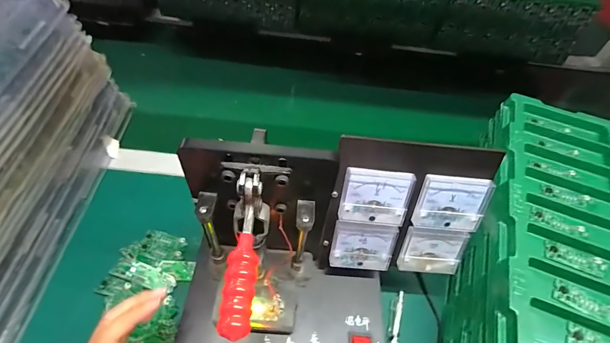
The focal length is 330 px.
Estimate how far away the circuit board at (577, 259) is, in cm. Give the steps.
Edges: (544, 247), (606, 270)
Actual span ≈ 6.8 cm
Span in pixels = √((606 − 544)² + (270 − 247)²) = 66 px
Depth = focal length × actual span / span in pixels = 330 × 6.8 / 66 = 34.0 cm
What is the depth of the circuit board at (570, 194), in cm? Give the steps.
Edges: (542, 188), (591, 202)
Actual span ≈ 6.1 cm
Span in pixels = √((591 − 542)² + (202 − 188)²) = 51 px
Depth = focal length × actual span / span in pixels = 330 × 6.1 / 51 = 39.5 cm
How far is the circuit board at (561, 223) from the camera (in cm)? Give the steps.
Edges: (530, 211), (587, 234)
Actual span ≈ 6.9 cm
Span in pixels = √((587 − 530)² + (234 − 211)²) = 61 px
Depth = focal length × actual span / span in pixels = 330 × 6.9 / 61 = 37.3 cm
